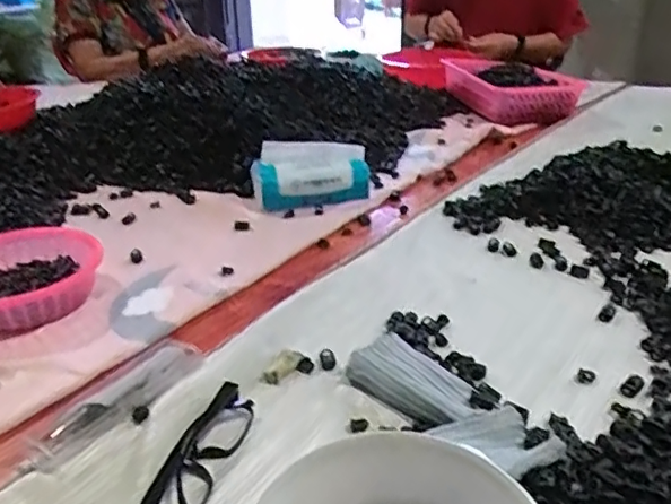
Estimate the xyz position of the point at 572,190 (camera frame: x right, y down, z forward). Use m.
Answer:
(0.312, -0.081, 0.844)

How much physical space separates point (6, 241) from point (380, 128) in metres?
0.678

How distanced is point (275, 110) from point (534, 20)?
1120mm

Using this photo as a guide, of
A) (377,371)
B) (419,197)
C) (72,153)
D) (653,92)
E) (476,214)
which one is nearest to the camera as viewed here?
(377,371)

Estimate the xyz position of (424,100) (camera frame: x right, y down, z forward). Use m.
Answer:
(0.189, -0.324, 1.368)

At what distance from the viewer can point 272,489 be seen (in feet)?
1.186

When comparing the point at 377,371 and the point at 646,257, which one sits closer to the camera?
the point at 377,371

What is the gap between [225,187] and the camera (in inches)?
40.61

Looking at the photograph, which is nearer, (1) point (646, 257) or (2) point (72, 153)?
(1) point (646, 257)

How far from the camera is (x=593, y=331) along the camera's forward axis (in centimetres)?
60.7

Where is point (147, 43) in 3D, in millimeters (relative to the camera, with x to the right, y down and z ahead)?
(-690, -764, 2350)

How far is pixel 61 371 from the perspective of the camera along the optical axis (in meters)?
0.590

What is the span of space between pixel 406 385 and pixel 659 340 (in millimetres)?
243

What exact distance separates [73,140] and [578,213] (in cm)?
88.2

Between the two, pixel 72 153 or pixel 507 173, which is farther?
pixel 72 153

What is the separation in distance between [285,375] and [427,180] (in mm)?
540

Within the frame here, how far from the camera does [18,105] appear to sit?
1503 millimetres

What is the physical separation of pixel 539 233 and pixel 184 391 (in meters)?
0.488

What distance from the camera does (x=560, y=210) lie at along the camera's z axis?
825mm

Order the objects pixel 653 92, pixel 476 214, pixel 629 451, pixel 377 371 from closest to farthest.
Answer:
pixel 629 451
pixel 377 371
pixel 476 214
pixel 653 92

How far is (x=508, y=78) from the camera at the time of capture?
1.359m

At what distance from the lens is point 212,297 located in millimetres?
709

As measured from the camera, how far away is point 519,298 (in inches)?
26.25
